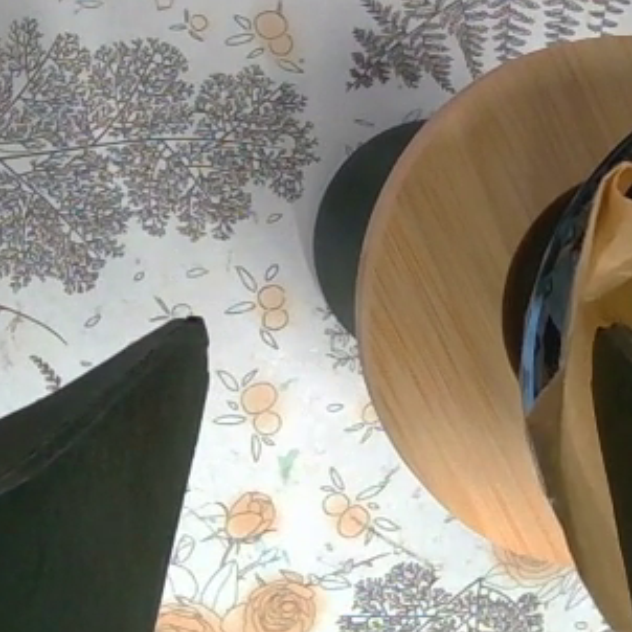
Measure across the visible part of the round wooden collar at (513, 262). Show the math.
Actual span ≈ 10.3 cm
Opposite edges: (433, 495), (590, 40)
Span in the image = √((590 − 433)² + (495 − 40)²) = 481 px
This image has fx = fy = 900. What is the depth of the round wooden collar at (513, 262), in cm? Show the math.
Distance = focal length × actual span ÷ span in the image = 900 × 10.3 ÷ 481 = 19.3 cm
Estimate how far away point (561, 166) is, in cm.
19.3
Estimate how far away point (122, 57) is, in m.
0.30
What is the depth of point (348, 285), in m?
0.30
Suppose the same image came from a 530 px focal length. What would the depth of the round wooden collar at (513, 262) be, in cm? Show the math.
Distance = focal length × actual span ÷ span in the image = 530 × 10.3 ÷ 481 = 11.3 cm
